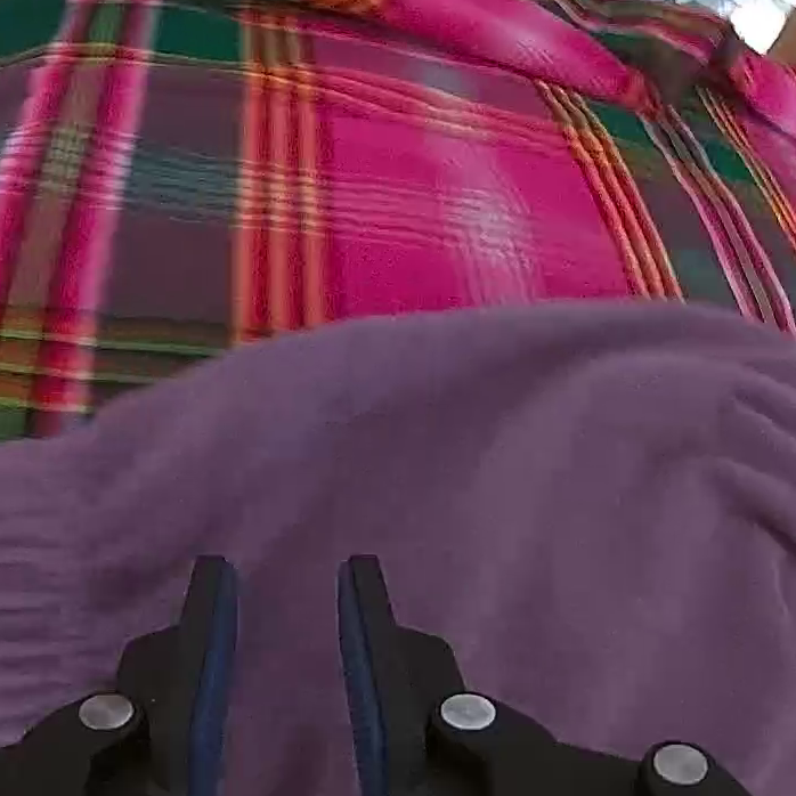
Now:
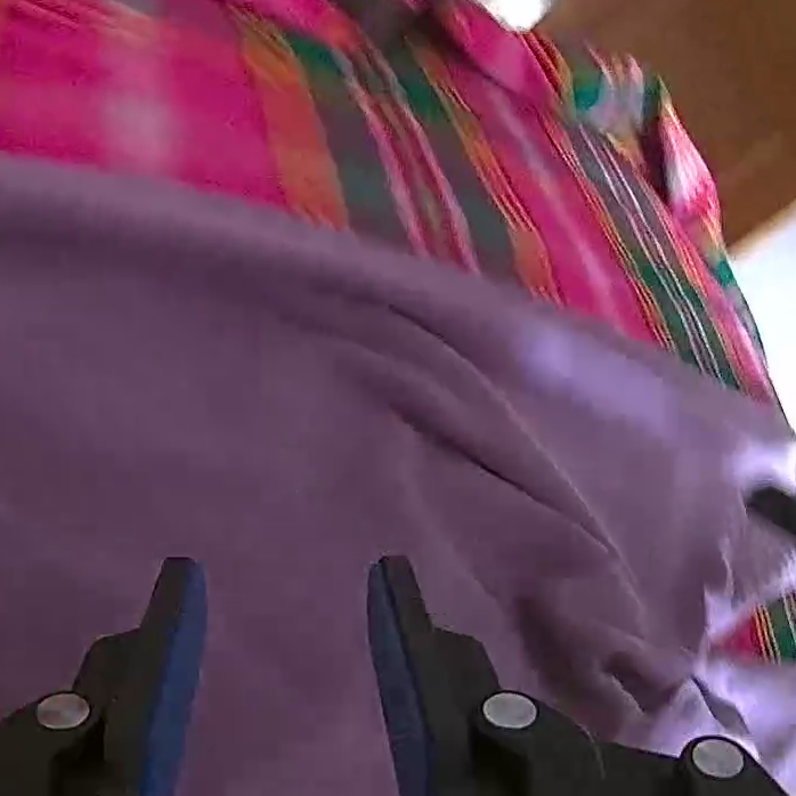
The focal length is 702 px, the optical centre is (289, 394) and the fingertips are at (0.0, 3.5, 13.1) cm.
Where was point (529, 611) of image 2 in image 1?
out of view
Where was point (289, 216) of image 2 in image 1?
[647, 315]
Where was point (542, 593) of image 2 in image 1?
out of view
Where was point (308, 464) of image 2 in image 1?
[681, 578]
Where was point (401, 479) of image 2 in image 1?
[759, 586]
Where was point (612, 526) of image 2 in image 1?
out of view
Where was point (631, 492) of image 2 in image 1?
out of view
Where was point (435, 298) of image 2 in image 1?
[778, 388]
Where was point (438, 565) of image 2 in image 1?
[792, 673]
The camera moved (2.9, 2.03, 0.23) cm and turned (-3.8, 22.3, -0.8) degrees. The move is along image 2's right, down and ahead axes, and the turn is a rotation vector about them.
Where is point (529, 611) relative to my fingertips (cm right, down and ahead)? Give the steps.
Match in image 1: out of view, so can't triangulate
Depth ≈ 20.9 cm
Right of the camera ≈ 7.7 cm
Down from the camera ≈ 7.0 cm
Offset = (right, down, depth) − fingertips = (7.7, 7.0, 20.9) − (0.0, 3.5, 13.1) = (7.7, 3.5, 7.8) cm
If I closed now, would that point be between the fingertips? no
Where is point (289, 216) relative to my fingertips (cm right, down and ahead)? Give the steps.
Match in image 1: (647, 315)
Lens distortion: large, but it has little effect on this depth
With the camera's turn undone = (647, 315) rotated by (3.8, -22.3, 0.8) degrees = (350, 281)
Parallax in y = 281 − 216 = 65 px
Pixels from centre = 281 − 394 = -113 px
Depth = (focal length × move down − pixels from centre × move ahead) ÷ parallax = (702 × 2.03 − (-113) × 0.23) ÷ 65 = (1425.06 − (-25.99)) ÷ 65 = 1451.05 ÷ 65 = 22.3 cm
Right of the camera ≈ 0.0 cm
Down from the camera ≈ -5.8 cm
Offset = (right, down, depth) − fingertips = (0.0, -5.8, 22.3) − (0.0, 3.5, 13.1) = (0.0, -9.3, 9.2) cm
If I closed now, would that point be between the fingertips? no
